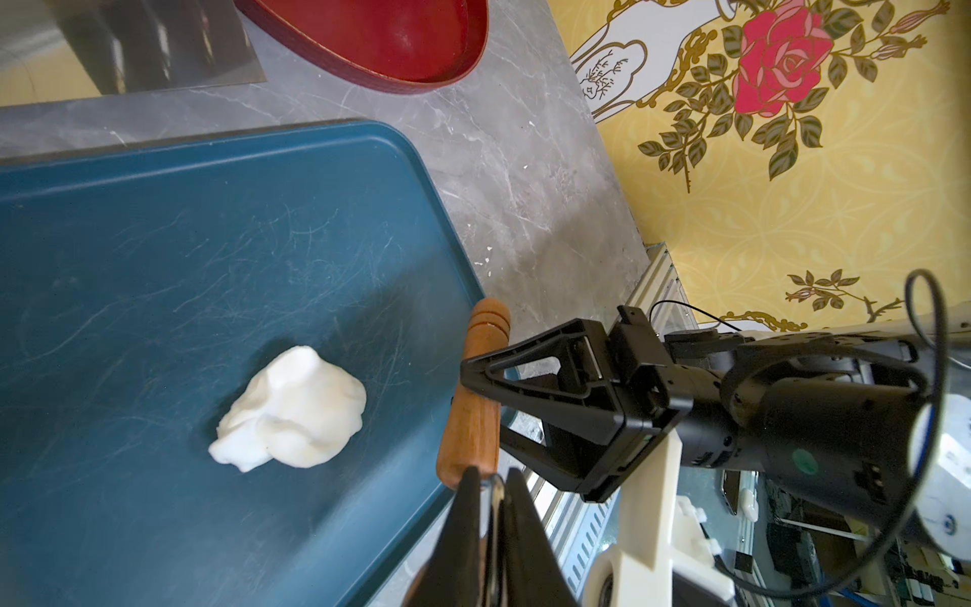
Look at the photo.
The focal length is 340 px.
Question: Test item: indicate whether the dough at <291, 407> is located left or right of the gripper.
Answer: left

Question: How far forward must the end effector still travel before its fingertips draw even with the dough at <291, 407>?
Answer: 8.2 cm

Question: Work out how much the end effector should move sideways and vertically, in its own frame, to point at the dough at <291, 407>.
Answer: left: 11.2 cm, down: 5.3 cm

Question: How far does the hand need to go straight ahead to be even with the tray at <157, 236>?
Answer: 11.4 cm

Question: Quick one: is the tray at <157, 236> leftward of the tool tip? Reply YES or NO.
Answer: YES

